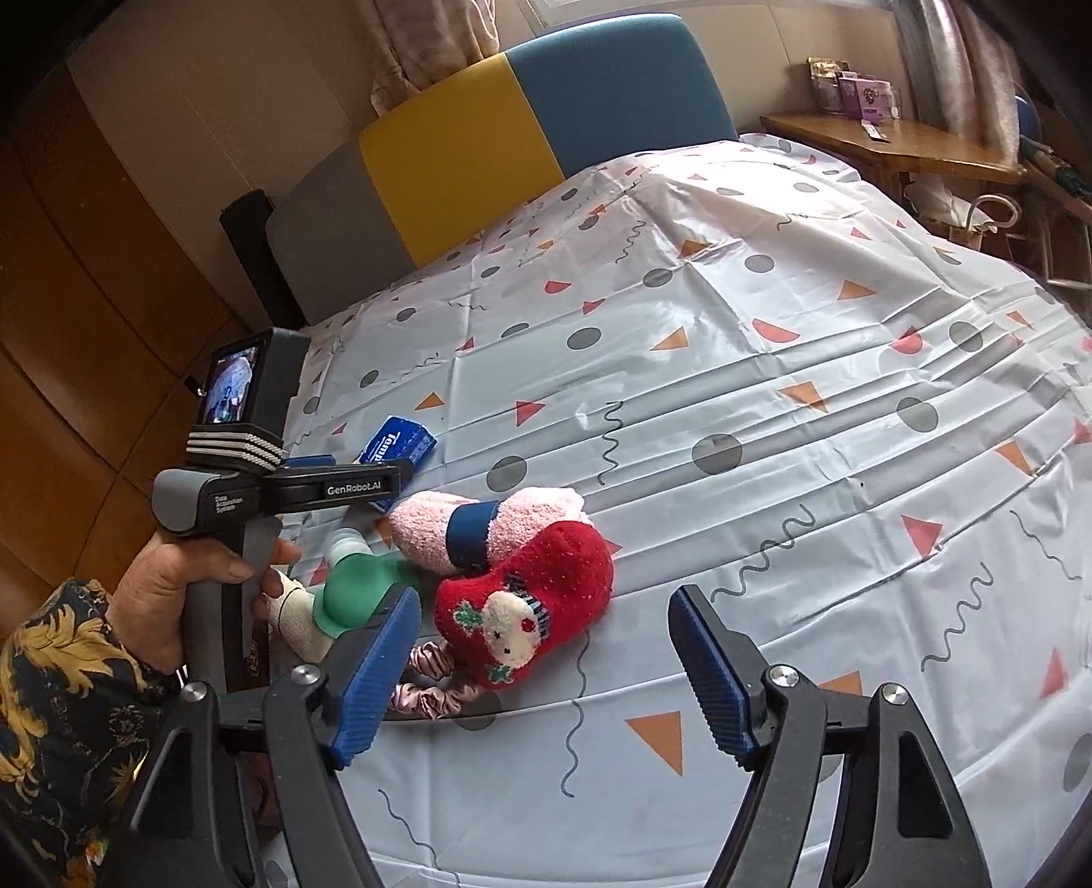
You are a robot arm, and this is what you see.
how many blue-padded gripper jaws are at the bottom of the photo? there are two of them.
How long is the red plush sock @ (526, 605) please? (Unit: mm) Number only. 86
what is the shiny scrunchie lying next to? it's next to the red fuzzy sock bundle with the cartoon face on it.
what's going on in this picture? someone holds a gripper device over a bed with a patterned cover, where a few small things like rolled socks, a scrunchie and a blue pack are piled together, with another gripper's jaws in front.
